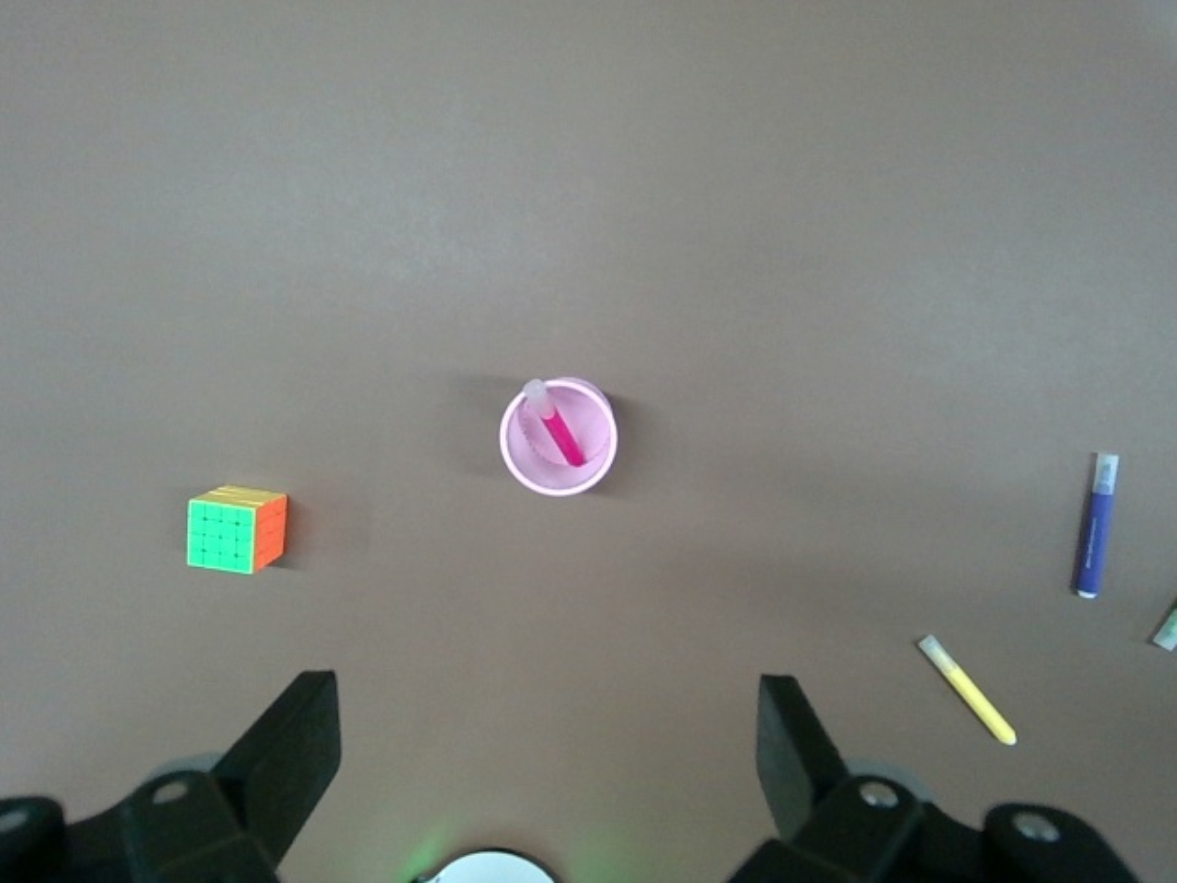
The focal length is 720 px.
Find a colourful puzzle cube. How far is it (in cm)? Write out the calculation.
Pixel: (234, 523)
Edges: (232, 570), (239, 488)
Apparent span = √((239 − 232)² + (570 − 488)²) = 82 px
Real span ≈ 7.5 cm
Distance from the camera = focal length × real span / apparent span = 720 × 7.5 / 82 = 65.9 cm
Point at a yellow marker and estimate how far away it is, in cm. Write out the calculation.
Pixel: (929, 644)
Edges: (925, 639), (1014, 744)
Apparent span = √((1014 − 925)² + (744 − 639)²) = 138 px
Real span ≈ 13.4 cm
Distance from the camera = focal length × real span / apparent span = 720 × 13.4 / 138 = 69.9 cm
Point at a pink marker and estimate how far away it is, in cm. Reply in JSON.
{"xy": [537, 394], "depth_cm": 53.4}
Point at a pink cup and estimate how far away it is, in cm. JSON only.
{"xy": [534, 458], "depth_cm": 61.9}
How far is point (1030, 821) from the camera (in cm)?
9.6
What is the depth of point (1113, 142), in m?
0.587
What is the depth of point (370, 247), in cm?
62.7
